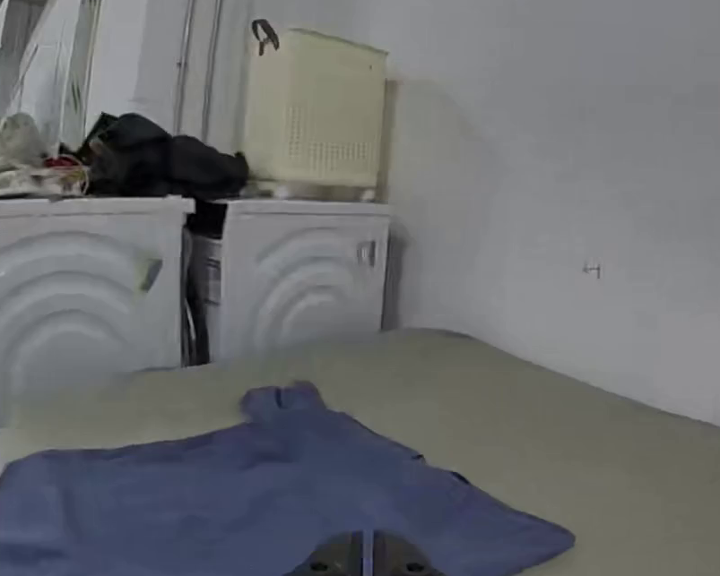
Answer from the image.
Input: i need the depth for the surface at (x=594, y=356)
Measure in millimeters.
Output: Its depth is about 1176 millimeters.
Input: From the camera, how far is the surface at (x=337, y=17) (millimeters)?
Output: That's 1799 millimeters.
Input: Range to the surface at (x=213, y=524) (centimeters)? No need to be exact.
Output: About 52 centimeters.
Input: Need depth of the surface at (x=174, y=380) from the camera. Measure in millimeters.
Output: Somewhere near 913 millimeters.
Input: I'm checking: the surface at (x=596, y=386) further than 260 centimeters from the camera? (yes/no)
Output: No.
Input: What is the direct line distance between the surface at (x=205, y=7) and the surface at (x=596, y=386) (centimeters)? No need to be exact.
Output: ~192 centimeters
